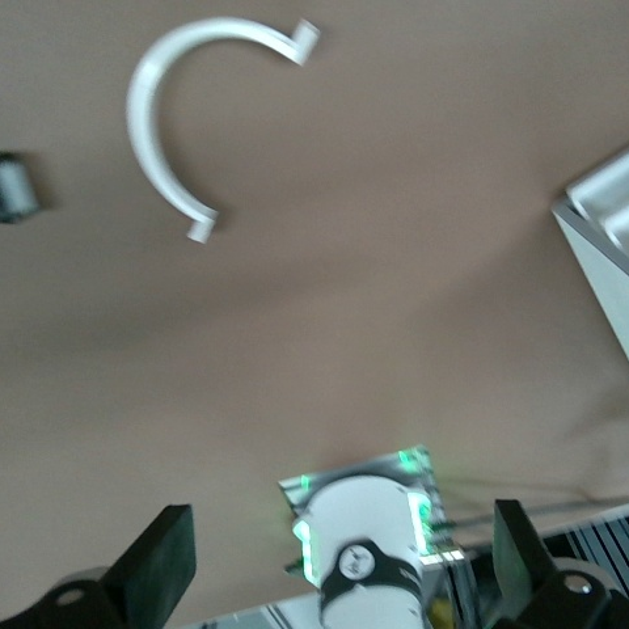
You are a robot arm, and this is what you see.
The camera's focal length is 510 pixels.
> You're looking through the wrist camera. How would you move to aim straight at the curved white plastic clip (mm)? Leave out the unit. Count right and up as positive.
(-118, 255)
> How far does the arm still need to advance before the fingertips are even with the curved white plastic clip (mm)? Leave out the unit.
229
